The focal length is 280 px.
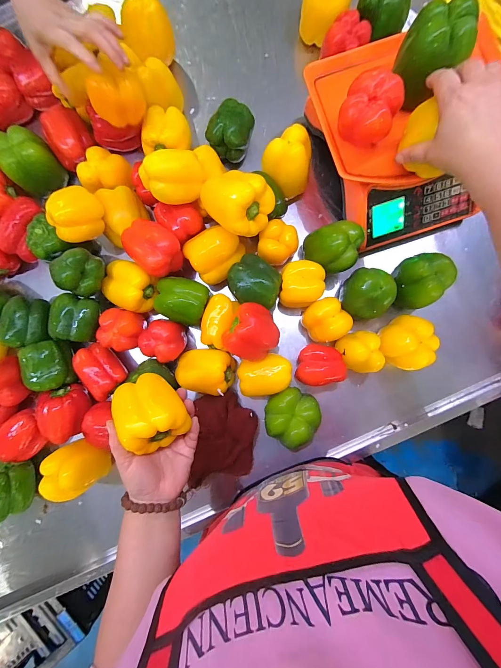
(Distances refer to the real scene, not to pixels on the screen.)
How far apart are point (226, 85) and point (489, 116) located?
49.8 cm

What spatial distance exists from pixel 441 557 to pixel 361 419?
36.1 cm

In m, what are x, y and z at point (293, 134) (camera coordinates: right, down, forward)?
(0.070, -0.326, 0.464)

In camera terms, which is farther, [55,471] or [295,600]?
[55,471]

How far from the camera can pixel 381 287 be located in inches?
17.52

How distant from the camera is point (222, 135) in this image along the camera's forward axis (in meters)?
0.493

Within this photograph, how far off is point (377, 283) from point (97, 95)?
516 mm

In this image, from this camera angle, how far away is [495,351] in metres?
0.553

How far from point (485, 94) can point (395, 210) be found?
21.0 centimetres

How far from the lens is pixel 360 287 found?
1.497ft

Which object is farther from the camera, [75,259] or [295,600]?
[75,259]

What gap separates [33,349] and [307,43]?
770 millimetres

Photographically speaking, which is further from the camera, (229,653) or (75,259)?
(75,259)

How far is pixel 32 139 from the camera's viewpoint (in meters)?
0.484

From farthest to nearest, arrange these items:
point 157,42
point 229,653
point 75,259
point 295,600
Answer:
point 157,42, point 75,259, point 295,600, point 229,653

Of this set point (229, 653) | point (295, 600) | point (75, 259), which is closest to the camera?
point (229, 653)

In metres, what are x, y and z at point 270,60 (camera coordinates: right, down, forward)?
(0.039, -0.551, 0.571)

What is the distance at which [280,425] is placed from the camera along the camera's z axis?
0.459m

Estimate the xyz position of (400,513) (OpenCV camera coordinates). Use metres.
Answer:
(0.121, 0.145, 0.229)

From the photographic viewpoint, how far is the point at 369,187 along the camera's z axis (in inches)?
17.95

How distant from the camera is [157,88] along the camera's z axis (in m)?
0.490

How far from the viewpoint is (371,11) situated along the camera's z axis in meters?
0.497

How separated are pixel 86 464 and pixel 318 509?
0.399 metres
